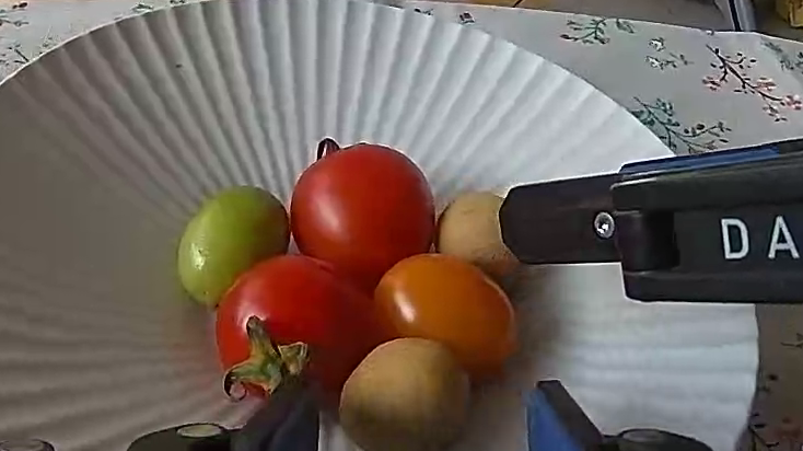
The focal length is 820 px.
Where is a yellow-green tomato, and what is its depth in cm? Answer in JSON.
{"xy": [236, 229], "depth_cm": 19.7}
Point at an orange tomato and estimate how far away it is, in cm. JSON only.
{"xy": [437, 299], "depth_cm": 18.7}
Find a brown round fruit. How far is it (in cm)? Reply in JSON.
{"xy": [406, 397], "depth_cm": 16.5}
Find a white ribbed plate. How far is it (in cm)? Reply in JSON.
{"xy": [54, 323], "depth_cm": 17.1}
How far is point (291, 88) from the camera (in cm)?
25.3
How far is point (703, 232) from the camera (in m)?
0.119
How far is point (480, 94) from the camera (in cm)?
26.2
